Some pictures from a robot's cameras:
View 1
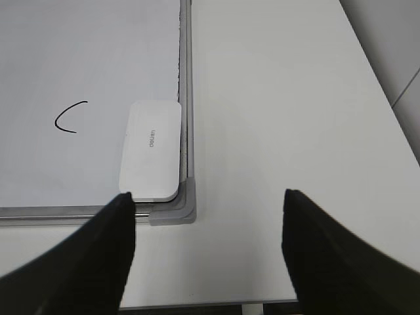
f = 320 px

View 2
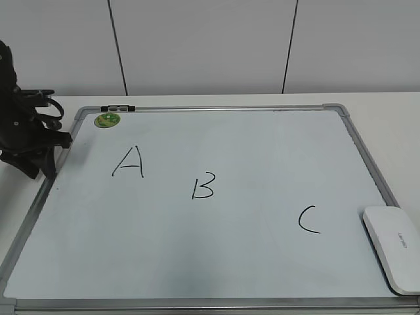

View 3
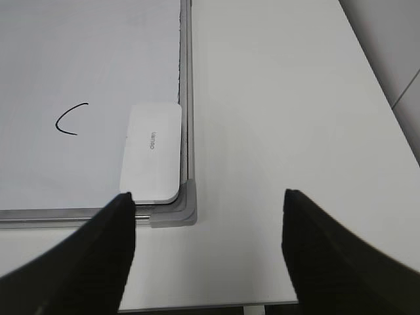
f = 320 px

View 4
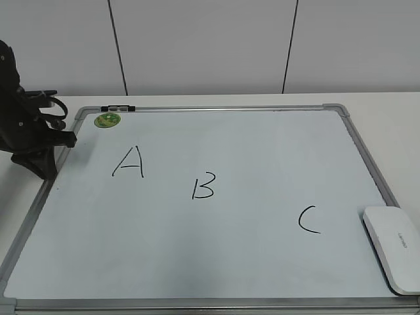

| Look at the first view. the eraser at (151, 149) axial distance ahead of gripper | 22.1 cm |
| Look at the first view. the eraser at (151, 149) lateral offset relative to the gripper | 5.8 cm to the left |
